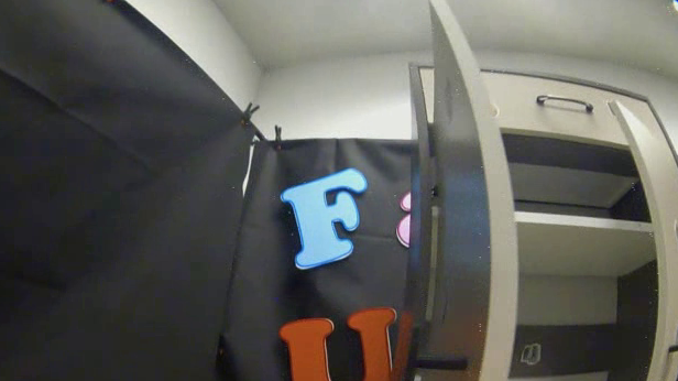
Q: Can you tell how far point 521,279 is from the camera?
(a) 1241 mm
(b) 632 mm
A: b
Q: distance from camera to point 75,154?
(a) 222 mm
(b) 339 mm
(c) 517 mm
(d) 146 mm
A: c
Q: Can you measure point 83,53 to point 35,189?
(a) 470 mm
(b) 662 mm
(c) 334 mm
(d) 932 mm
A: c
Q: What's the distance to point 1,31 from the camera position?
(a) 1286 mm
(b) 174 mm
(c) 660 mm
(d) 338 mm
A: d
